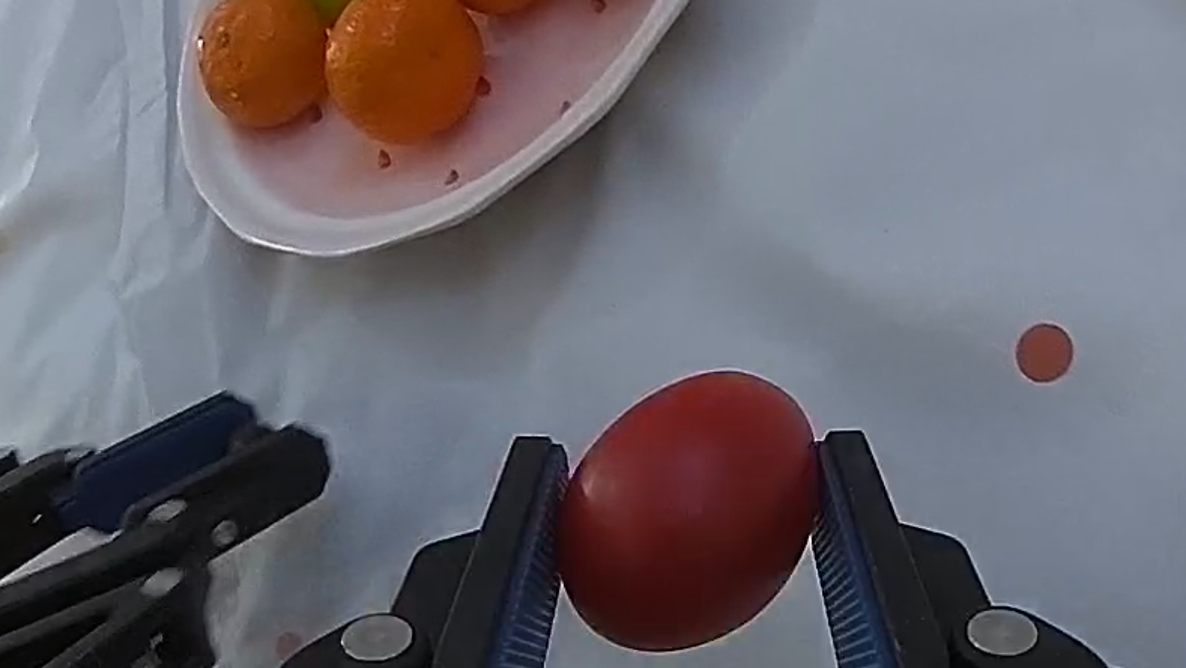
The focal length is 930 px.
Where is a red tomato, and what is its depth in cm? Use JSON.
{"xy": [689, 513], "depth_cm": 10.2}
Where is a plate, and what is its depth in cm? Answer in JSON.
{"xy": [320, 187], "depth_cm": 25.5}
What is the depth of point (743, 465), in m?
0.106
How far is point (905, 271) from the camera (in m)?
0.179
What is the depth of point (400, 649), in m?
0.075
